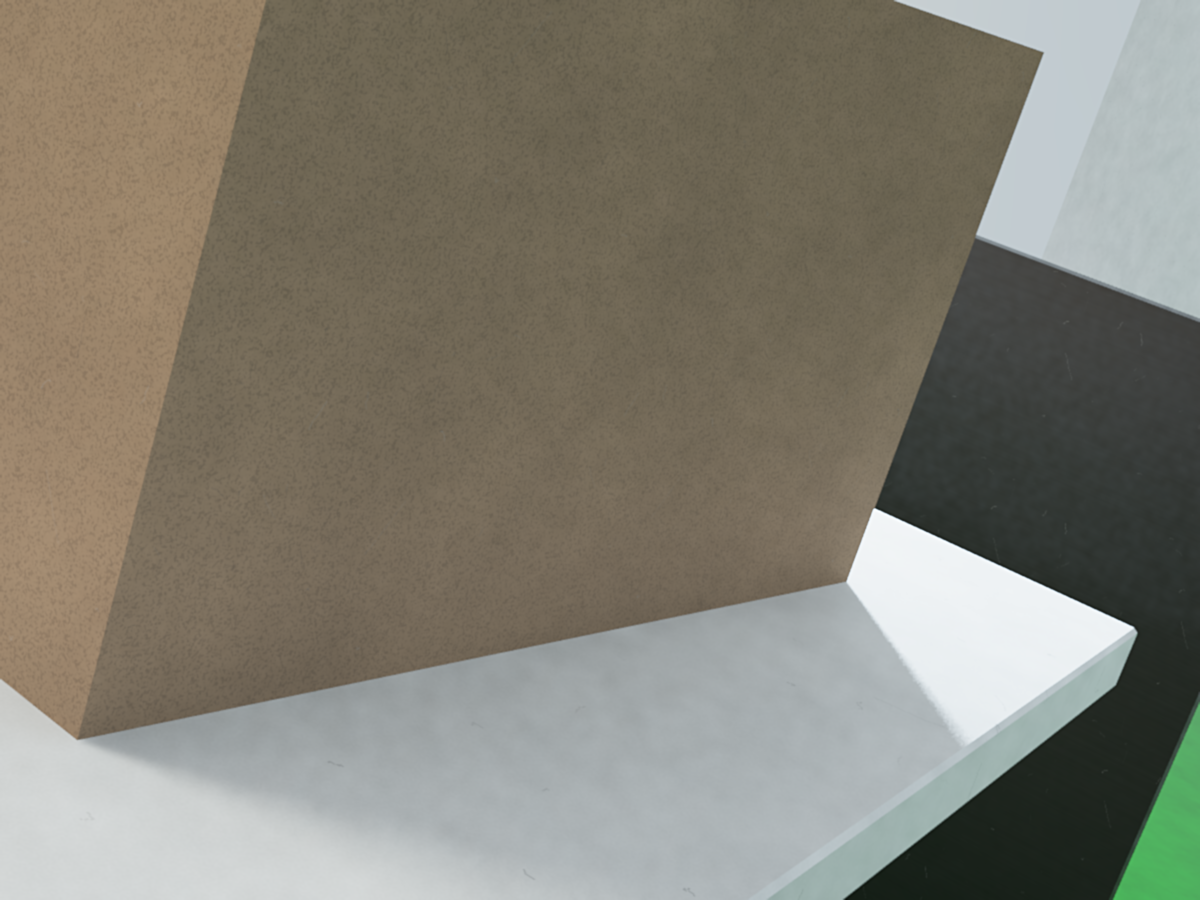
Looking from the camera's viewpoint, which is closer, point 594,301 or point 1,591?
point 1,591

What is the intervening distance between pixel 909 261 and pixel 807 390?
65 mm

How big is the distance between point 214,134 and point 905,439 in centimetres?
74.2

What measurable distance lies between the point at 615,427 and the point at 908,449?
55.7cm

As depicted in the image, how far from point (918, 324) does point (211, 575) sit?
338 mm

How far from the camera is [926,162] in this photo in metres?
0.64

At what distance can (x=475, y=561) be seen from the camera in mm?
529

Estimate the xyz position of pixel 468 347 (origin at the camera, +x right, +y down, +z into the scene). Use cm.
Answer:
(-3.5, -2.7, 48.5)

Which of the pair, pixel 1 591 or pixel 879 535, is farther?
pixel 879 535

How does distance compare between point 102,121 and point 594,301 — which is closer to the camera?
point 102,121

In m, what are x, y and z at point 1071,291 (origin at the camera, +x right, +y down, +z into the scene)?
(0.266, -0.089, 1.028)

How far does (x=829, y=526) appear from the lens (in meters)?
0.70

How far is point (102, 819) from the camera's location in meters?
0.40

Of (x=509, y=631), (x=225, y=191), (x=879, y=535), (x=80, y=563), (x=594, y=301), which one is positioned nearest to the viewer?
(x=225, y=191)

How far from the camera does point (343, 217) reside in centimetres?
42.9

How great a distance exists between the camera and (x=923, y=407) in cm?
107.8

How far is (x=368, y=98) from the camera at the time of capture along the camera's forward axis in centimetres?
41.9

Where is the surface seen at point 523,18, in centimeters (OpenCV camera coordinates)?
(-1.9, -10.6, 44.9)

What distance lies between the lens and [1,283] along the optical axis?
0.44 m

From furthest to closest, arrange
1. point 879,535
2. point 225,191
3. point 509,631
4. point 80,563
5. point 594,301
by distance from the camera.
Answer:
point 879,535 → point 509,631 → point 594,301 → point 80,563 → point 225,191

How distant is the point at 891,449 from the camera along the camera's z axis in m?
0.72

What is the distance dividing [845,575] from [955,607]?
0.05 m

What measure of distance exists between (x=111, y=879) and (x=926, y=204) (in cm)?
39.5
